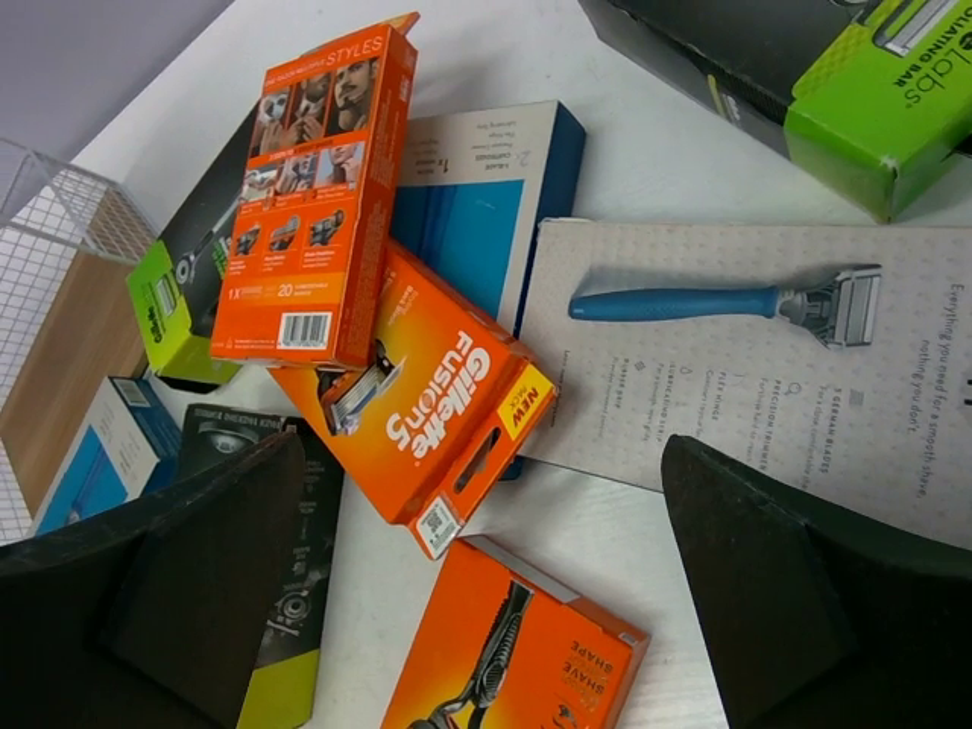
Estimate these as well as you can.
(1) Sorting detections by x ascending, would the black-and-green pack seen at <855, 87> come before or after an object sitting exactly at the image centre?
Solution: After
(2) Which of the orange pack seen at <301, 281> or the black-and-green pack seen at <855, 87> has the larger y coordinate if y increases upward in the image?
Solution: The black-and-green pack
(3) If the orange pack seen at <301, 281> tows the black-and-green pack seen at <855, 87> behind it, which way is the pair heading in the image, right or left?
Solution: Left
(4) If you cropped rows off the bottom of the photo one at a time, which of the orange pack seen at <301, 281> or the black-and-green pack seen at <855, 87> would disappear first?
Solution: The orange pack
